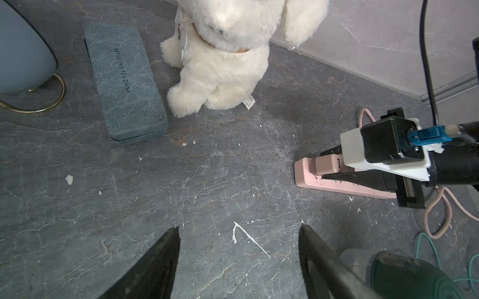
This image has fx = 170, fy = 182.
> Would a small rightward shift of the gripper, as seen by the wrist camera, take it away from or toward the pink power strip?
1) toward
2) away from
1)
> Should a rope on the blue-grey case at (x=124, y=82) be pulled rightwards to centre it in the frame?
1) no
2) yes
2)
